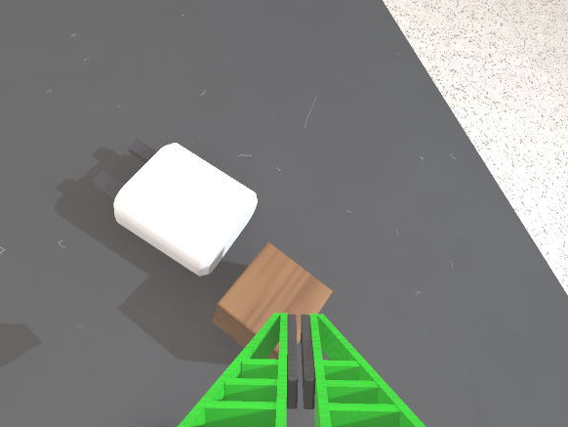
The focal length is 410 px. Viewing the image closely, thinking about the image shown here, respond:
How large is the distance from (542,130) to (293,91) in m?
1.832

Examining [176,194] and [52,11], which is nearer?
[176,194]

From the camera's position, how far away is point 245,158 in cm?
21.2

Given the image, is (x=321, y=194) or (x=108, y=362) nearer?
(x=108, y=362)

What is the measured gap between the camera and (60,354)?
0.510ft

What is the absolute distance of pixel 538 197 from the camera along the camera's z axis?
1523 mm

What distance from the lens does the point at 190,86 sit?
0.740 ft

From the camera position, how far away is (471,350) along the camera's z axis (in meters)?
0.193

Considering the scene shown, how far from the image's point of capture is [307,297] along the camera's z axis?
15.4 centimetres

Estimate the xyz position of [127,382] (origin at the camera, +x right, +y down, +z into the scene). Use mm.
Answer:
(-60, 64, 156)

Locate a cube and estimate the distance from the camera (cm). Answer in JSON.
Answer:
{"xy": [268, 296], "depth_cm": 15.0}

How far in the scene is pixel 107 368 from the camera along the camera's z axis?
157 mm

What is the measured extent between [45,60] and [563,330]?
30.2 cm

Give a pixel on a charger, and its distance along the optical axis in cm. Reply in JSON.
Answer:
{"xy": [181, 205], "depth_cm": 16.5}

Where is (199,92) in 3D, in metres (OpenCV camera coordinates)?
(-0.047, -0.067, 0.225)

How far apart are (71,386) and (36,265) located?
0.167ft

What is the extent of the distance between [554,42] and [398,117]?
2322 millimetres

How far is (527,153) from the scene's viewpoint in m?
1.616

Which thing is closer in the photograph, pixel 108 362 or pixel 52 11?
pixel 108 362
